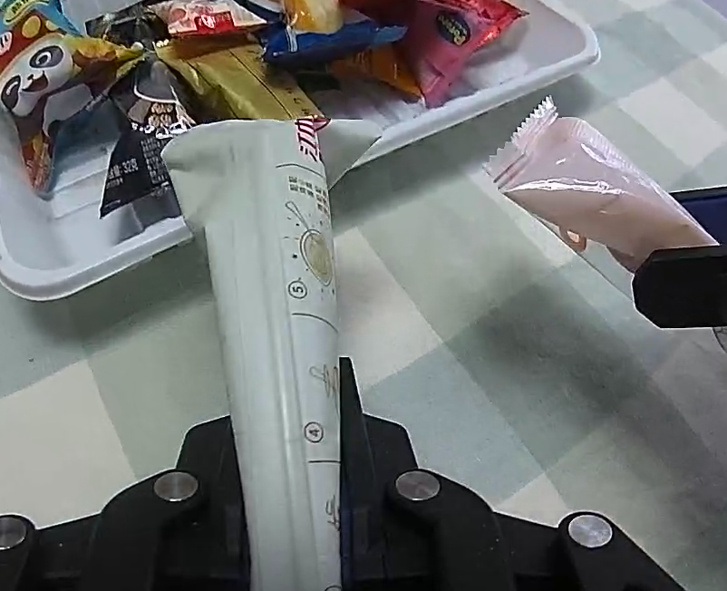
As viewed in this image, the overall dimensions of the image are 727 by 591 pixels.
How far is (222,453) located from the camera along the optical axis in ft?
0.30

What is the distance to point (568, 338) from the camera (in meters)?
0.19

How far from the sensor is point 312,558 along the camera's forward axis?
7.7 cm

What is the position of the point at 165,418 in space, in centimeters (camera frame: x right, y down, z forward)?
(-6.0, 3.9, 16.5)

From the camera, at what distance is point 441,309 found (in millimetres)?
190

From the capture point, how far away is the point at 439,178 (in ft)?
0.72

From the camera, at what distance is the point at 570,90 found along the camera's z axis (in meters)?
0.26

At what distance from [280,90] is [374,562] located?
187 mm

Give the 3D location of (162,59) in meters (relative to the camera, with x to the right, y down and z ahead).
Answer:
(-0.085, -0.100, 0.214)

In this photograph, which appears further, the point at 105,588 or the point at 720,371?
the point at 720,371

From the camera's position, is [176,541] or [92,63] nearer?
[176,541]

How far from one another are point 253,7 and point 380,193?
0.364 feet

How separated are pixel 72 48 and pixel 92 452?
0.509ft

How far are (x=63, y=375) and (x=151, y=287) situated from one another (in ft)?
0.15

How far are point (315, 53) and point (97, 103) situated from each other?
9.7 centimetres

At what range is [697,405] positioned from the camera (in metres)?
0.17

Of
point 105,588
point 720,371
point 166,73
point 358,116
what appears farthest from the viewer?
point 358,116

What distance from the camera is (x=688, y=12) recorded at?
319mm

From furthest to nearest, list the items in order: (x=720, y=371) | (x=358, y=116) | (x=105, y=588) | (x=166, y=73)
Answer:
(x=358, y=116), (x=166, y=73), (x=720, y=371), (x=105, y=588)

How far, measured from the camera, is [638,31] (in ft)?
0.96

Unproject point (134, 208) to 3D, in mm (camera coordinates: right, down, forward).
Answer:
(-87, -32, 200)

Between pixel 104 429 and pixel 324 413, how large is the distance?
4.11 inches

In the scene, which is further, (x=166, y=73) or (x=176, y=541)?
(x=166, y=73)
